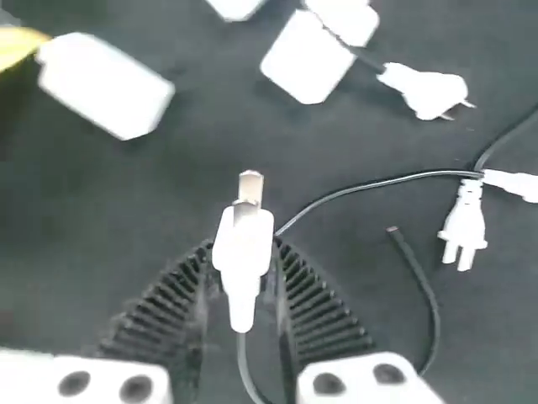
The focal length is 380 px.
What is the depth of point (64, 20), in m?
0.19
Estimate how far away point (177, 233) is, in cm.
23.4
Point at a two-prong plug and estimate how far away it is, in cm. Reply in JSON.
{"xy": [245, 241], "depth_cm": 11.1}
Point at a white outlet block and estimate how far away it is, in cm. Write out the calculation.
Location: (106, 83)
Edges: (81, 115), (121, 50)
Size in pixels = √((121 − 81)² + (115 − 50)²) = 76 px
True size ≈ 3.9 cm
Distance = focal length × true size ÷ size in pixels = 380 × 3.9 ÷ 76 = 19.5 cm
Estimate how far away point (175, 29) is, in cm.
19.2
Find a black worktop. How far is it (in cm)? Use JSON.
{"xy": [150, 194], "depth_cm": 22.4}
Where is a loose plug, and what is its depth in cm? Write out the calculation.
Location: (424, 90)
Edges: (421, 118), (430, 71)
Size in pixels = √((430 − 421)² + (118 − 71)²) = 48 px
True size ≈ 2.5 cm
Distance = focal length × true size ÷ size in pixels = 380 × 2.5 ÷ 48 = 19.8 cm
